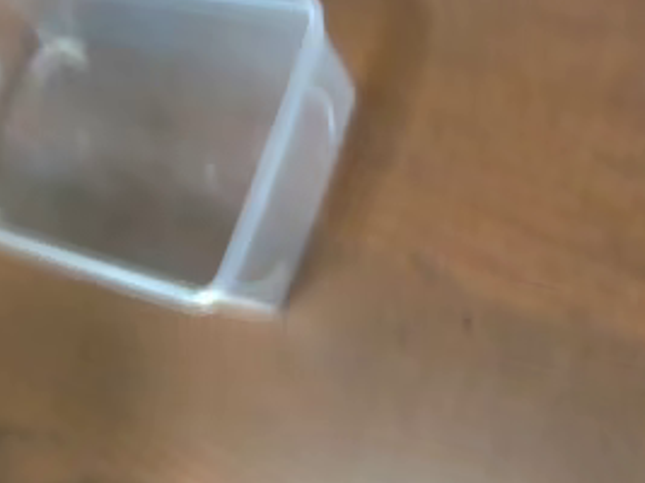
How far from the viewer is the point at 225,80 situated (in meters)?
0.561

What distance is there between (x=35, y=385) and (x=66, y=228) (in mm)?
116

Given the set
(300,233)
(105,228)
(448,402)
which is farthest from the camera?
(105,228)

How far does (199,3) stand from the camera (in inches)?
18.76

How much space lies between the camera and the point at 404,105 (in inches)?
19.88

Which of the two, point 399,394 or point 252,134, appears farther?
point 252,134

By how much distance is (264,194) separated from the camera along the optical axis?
0.409m

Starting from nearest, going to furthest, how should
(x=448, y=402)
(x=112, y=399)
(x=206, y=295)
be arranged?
(x=206, y=295) < (x=448, y=402) < (x=112, y=399)

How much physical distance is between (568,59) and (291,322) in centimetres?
23.4

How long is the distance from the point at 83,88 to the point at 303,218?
0.243 metres

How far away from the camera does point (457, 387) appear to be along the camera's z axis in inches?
17.54

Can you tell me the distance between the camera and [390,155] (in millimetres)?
499

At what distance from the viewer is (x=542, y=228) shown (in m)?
0.452

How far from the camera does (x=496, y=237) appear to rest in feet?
1.509

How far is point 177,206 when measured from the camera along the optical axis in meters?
0.549

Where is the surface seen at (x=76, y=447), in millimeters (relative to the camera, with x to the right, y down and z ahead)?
(-166, 140, 527)

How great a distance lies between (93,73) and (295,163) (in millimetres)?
256

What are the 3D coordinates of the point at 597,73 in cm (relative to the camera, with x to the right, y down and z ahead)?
(16.3, -9.9, 46.4)

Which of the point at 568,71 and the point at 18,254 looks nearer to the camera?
the point at 568,71

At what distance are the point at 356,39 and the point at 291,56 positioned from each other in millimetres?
48

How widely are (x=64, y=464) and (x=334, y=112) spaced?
0.297 m

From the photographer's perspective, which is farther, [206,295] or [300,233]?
[300,233]

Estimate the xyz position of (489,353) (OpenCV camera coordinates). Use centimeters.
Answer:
(9.4, 6.4, 44.4)
